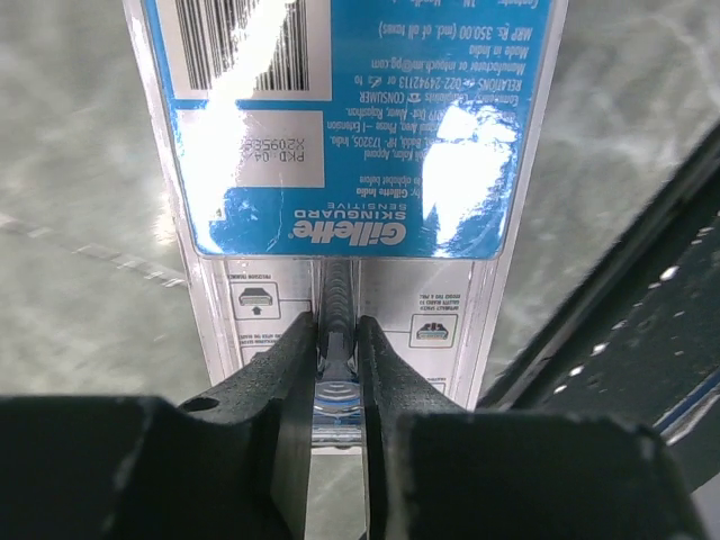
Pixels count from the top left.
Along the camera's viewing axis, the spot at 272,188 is 10.5 cm out.
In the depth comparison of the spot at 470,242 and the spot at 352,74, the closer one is the spot at 352,74.
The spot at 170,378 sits 16.9 cm from the camera.
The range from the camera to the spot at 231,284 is 13.8 cm.
